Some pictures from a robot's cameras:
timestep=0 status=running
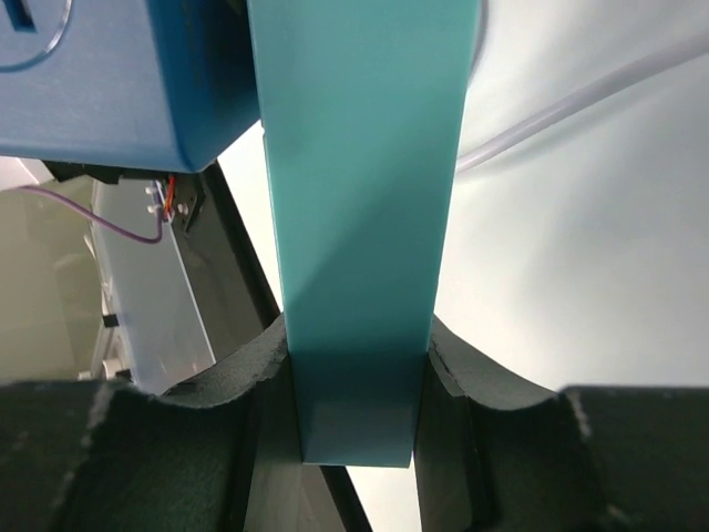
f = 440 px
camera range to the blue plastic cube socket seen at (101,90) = 7 cm
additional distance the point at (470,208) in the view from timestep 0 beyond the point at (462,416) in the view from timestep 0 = 17 cm
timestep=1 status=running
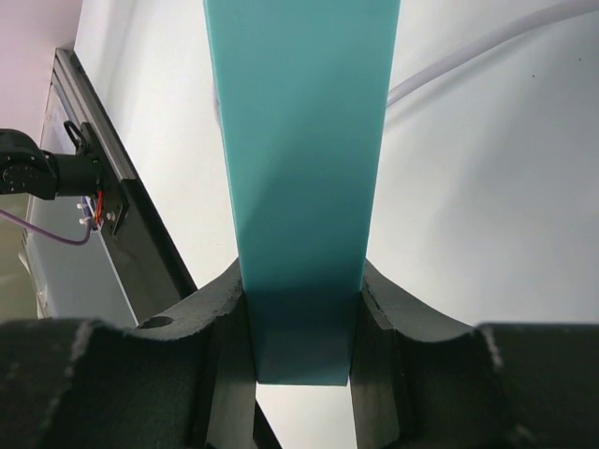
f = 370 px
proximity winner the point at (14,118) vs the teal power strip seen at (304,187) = the teal power strip seen at (304,187)
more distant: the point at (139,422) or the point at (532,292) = the point at (532,292)
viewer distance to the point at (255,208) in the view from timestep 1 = 9 cm
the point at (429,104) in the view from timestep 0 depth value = 7 cm
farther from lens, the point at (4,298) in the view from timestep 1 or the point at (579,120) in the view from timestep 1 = the point at (4,298) in the view from timestep 1
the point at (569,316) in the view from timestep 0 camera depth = 19 cm
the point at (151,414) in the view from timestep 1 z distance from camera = 5 cm
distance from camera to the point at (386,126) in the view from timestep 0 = 7 cm
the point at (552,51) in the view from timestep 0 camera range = 19 cm
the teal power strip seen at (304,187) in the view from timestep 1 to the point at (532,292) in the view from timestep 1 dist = 16 cm
